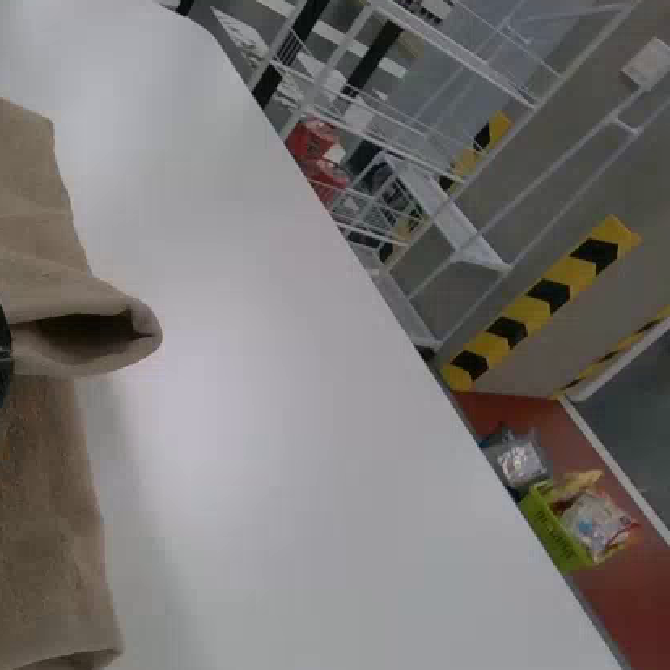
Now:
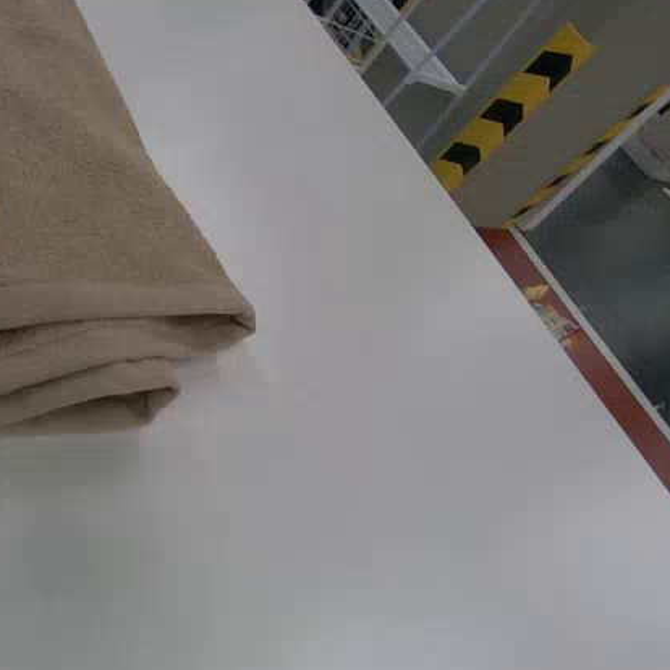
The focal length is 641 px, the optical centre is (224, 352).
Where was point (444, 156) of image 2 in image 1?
[489, 329]
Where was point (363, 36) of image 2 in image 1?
[408, 216]
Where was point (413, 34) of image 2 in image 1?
[460, 216]
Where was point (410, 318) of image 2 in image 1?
[425, 620]
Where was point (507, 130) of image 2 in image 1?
[553, 309]
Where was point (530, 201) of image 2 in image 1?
[580, 374]
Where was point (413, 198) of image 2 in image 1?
[438, 457]
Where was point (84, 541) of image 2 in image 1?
out of view
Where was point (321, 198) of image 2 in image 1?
[337, 470]
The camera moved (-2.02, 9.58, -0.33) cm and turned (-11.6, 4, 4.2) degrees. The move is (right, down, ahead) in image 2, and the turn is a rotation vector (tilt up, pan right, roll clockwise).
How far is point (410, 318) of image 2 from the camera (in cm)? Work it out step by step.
Same point in image 1: (425, 620)
Lens distortion: small
Corrected for the turn = (425, 620) rotated by (11.6, -4, -4.2) degrees = (380, 462)
Disparity in y = 462 - 318 = 144 px
Pixels from centre = 462 - 352 = 110 px
Depth = (focal length * move down - pixels from centre * move ahead) / disparity = (641 * 9.58 - 110 * (-0.33)) / 144 = (6140.78 - (-36.3)) / 144 = 6177.08 / 144 = 42.9 cm
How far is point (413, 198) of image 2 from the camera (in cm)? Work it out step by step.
Same point in image 1: (438, 457)
Lens distortion: small
Corrected for the turn = (438, 457) rotated by (11.6, -4, -4.2) degrees = (390, 312)
Disparity in y = 312 - 198 = 114 px
Pixels from centre = 312 - 352 = -40 px
Depth = (focal length * move down - pixels from centre * move ahead) / disparity = (641 * 9.58 - (-40) * (-0.33)) / 114 = (6140.78 - 13.2) / 114 = 6127.58 / 114 = 53.8 cm
